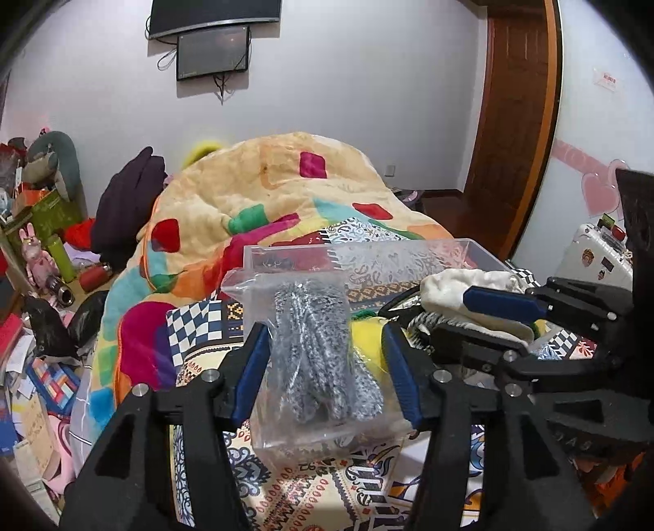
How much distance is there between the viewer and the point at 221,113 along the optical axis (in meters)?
1.159

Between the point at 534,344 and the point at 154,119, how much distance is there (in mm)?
1681

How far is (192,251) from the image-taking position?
1.750ft

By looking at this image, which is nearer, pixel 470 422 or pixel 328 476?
pixel 470 422

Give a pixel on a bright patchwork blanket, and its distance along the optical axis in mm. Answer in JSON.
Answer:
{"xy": [253, 196], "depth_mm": 627}

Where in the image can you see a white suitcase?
[593,253]

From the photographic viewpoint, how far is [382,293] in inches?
11.44

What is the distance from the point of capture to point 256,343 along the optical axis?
0.096 metres

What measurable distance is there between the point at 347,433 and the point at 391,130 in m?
1.905

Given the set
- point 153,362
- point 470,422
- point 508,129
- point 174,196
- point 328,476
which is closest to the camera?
point 470,422

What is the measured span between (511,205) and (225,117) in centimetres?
216.5

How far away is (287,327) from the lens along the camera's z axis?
4.52 inches

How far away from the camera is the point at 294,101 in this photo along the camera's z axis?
1.277 metres

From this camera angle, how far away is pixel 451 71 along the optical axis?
4.592ft

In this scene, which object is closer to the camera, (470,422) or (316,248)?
(470,422)

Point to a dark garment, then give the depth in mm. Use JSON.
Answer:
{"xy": [130, 196], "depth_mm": 555}

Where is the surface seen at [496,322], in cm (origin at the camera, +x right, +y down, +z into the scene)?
(11.8, 4.1, 14.3)

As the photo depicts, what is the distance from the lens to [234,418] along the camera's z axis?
0.199 ft

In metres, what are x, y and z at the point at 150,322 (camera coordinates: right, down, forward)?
(-0.303, 0.099, 0.343)

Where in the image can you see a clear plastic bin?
(368, 255)
